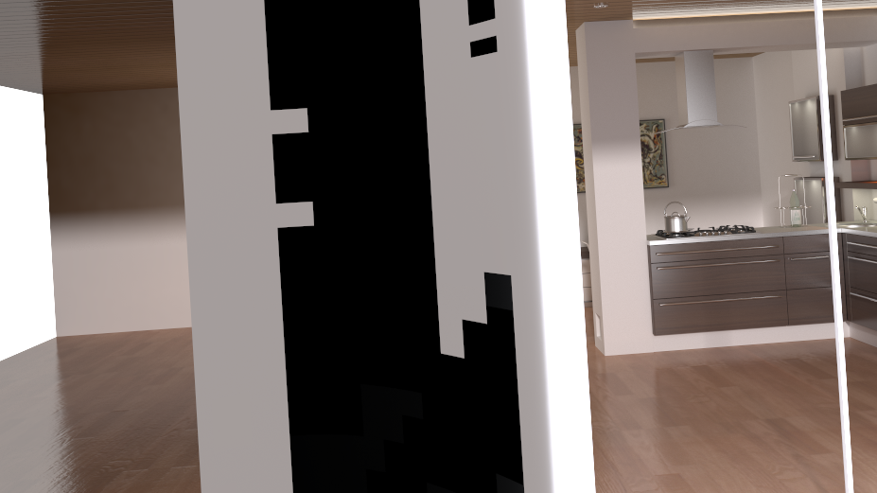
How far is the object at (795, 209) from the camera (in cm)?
719.8
